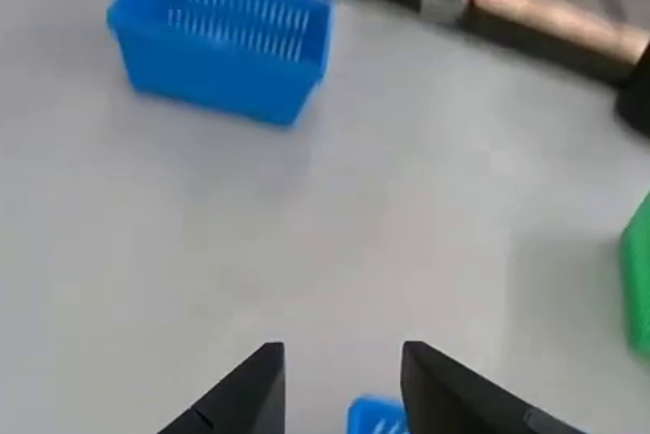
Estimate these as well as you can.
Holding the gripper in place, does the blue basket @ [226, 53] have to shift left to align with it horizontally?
No
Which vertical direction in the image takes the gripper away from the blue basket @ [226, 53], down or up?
down
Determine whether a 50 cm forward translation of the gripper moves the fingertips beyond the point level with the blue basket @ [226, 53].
Yes
